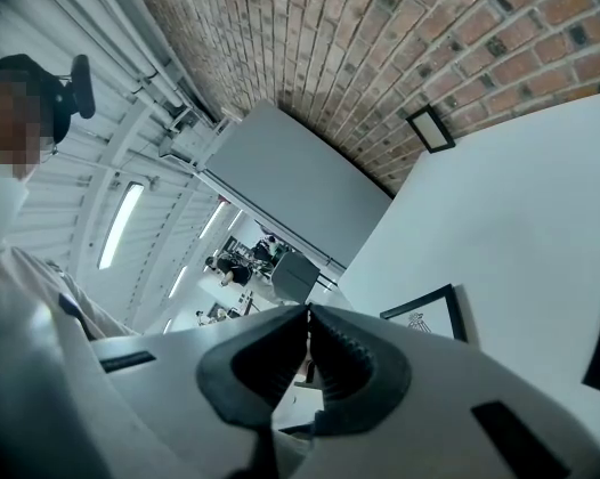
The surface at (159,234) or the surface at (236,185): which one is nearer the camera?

surface at (236,185)

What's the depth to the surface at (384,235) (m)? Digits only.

0.495

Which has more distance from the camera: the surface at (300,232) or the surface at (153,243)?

surface at (153,243)

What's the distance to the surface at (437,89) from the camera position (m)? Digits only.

0.279

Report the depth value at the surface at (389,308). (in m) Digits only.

0.332

